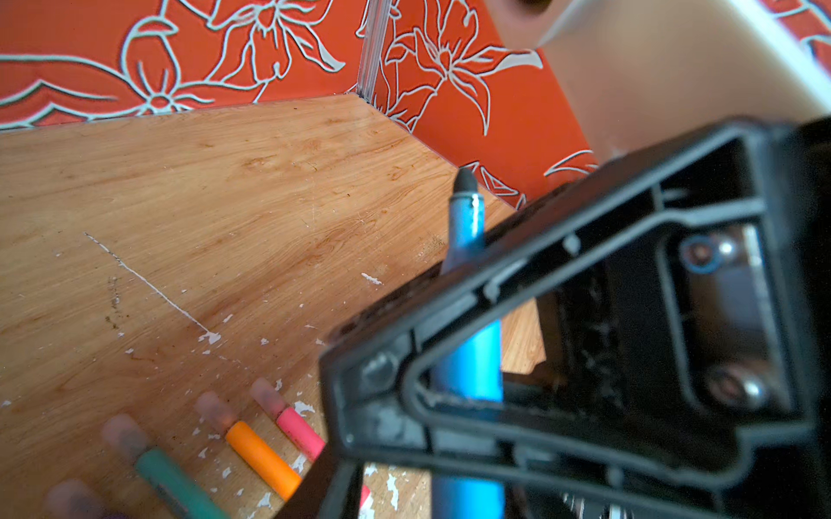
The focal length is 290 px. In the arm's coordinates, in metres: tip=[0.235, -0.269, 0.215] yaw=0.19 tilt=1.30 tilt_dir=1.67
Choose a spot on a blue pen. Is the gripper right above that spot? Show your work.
Blue pen: at (477, 500)
Spot straight below the gripper: (420, 418)
Error right in the picture ≈ 0.004 m
Error up in the picture ≈ -0.023 m
Picture right, in the arm's axes = (cos(yaw), sin(yaw)) = (cos(0.19), sin(0.19)) = (0.982, 0.189)
Picture up, in the arm's axes = (-sin(yaw), cos(yaw)) = (-0.189, 0.982)
Move = error right * picture right + error up * picture up = 0.004 * (0.982, 0.189) + (-0.023) * (-0.189, 0.982) = (0.008, -0.022) m
Goal = tip + move = (0.235, -0.269) + (0.008, -0.022) = (0.243, -0.291) m
Length of the move = sqrt(0.008^2 + (-0.022)^2) = 0.023 m
Lined up (within 0.02 m)? 0.023 >= 0.02, so no
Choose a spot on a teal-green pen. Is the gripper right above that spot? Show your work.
Teal-green pen: at (183, 496)
Spot straight below the gripper: (420, 418)
Error right in the picture ≈ -0.106 m
Error up in the picture ≈ 0.006 m (as if seen from straight overhead; perspective puts the point's pixel below the landing spot)
Picture right, in the arm's axes = (cos(yaw), sin(yaw)) = (cos(0.19), sin(0.19)) = (0.982, 0.189)
Picture up, in the arm's axes = (-sin(yaw), cos(yaw)) = (-0.189, 0.982)
Move = error right * picture right + error up * picture up = -0.106 * (0.982, 0.189) + 0.006 * (-0.189, 0.982) = (-0.105, -0.014) m
Goal = tip + move = (0.235, -0.269) + (-0.105, -0.014) = (0.130, -0.283) m
Length of the move = sqrt((-0.105)^2 + (-0.014)^2) = 0.106 m
Lined up (within 0.02 m)? 0.106 >= 0.02, so no
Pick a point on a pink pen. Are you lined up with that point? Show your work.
Pink pen: at (284, 415)
Spot straight below the gripper: (420, 418)
Error right in the picture ≈ -0.059 m
Error up in the picture ≈ 0.058 m
Picture right, in the arm's axes = (cos(yaw), sin(yaw)) = (cos(0.19), sin(0.19)) = (0.982, 0.189)
Picture up, in the arm's axes = (-sin(yaw), cos(yaw)) = (-0.189, 0.982)
Move = error right * picture right + error up * picture up = -0.059 * (0.982, 0.189) + 0.058 * (-0.189, 0.982) = (-0.069, 0.046) m
Goal = tip + move = (0.235, -0.269) + (-0.069, 0.046) = (0.166, -0.223) m
Length of the move = sqrt((-0.069)^2 + 0.046^2) = 0.083 m
Lined up (within 0.02 m)? 0.083 >= 0.02, so no
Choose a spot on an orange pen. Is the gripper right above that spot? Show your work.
Orange pen: at (243, 440)
Spot straight below the gripper: (420, 418)
Error right in the picture ≈ -0.082 m
Error up in the picture ≈ 0.039 m (as if seen from straight overhead; perspective puts the point's pixel below the landing spot)
Picture right, in the arm's axes = (cos(yaw), sin(yaw)) = (cos(0.19), sin(0.19)) = (0.982, 0.189)
Picture up, in the arm's axes = (-sin(yaw), cos(yaw)) = (-0.189, 0.982)
Move = error right * picture right + error up * picture up = -0.082 * (0.982, 0.189) + 0.039 * (-0.189, 0.982) = (-0.088, 0.023) m
Goal = tip + move = (0.235, -0.269) + (-0.088, 0.023) = (0.147, -0.246) m
Length of the move = sqrt((-0.088)^2 + 0.023^2) = 0.091 m
Lined up (within 0.02 m)? 0.091 >= 0.02, so no
